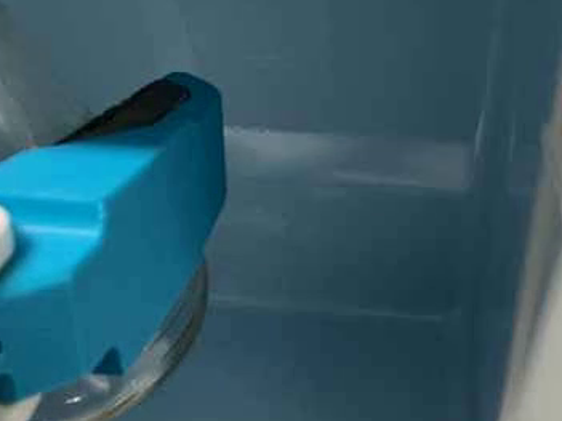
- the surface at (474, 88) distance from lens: 10.6in
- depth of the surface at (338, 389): 11.4in
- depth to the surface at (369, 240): 12.3in
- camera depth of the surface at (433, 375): 11.4in
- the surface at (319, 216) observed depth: 12.3in
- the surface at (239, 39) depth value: 11.0in
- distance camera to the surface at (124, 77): 11.7in
